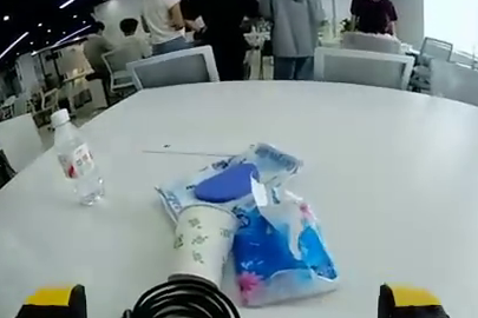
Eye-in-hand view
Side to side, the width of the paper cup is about 5.9 cm.
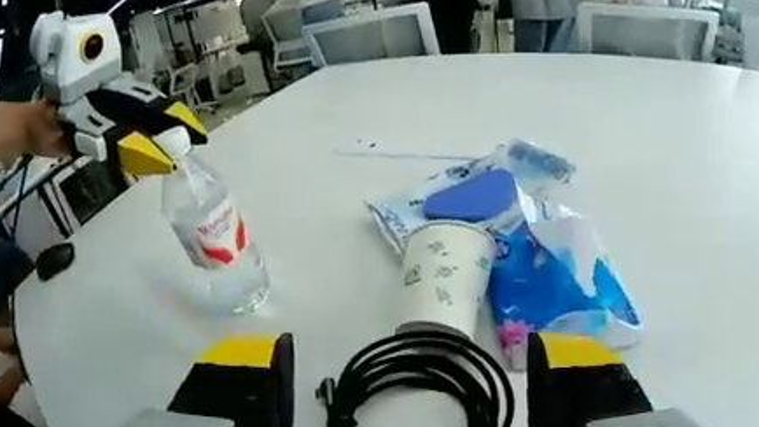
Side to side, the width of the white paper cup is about 6.0 cm.
